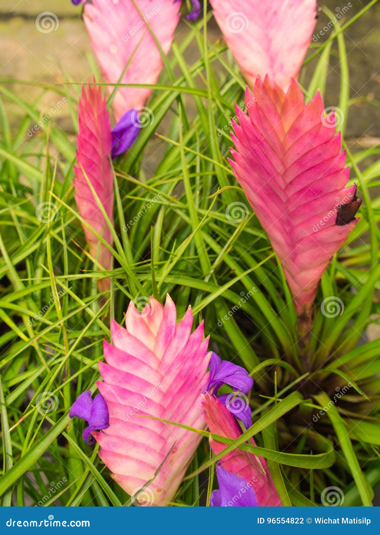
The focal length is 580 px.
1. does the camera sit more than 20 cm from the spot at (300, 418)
Yep.
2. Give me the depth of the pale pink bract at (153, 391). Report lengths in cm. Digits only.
28.5
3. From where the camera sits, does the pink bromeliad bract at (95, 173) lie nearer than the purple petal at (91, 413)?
Nope.
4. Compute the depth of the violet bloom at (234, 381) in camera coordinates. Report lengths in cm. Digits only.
31.7
